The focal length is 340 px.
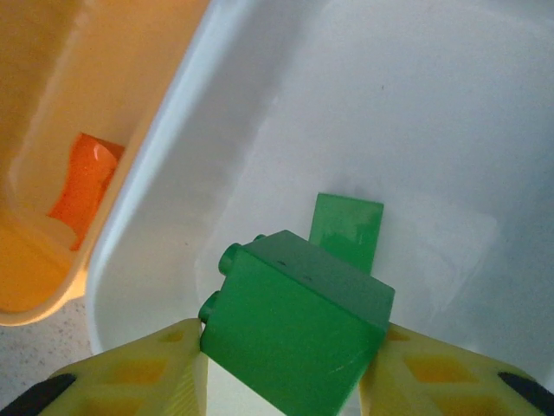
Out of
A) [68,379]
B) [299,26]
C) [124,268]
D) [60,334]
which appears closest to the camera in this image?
[68,379]

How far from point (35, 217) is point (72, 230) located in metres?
0.035

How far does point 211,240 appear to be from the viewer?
196mm

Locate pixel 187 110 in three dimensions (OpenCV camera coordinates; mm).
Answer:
(-39, -43, 146)

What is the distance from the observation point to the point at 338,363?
0.075 meters

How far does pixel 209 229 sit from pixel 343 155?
3.36 inches

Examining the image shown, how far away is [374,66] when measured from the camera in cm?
17.7

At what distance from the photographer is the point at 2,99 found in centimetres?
22.5

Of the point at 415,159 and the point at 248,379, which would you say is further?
the point at 415,159

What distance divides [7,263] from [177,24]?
0.179 metres

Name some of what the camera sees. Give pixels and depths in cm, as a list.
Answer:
- green lego (299, 329): 7.7 cm

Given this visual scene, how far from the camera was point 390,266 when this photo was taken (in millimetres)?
167

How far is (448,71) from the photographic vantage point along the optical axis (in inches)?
6.50

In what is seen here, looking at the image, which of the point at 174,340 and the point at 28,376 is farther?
the point at 28,376

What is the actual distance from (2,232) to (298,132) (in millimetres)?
207

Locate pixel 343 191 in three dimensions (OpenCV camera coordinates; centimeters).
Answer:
(3.4, -1.0, 17.8)

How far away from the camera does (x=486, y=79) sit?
0.522 ft

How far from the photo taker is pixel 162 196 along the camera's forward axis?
6.18 inches
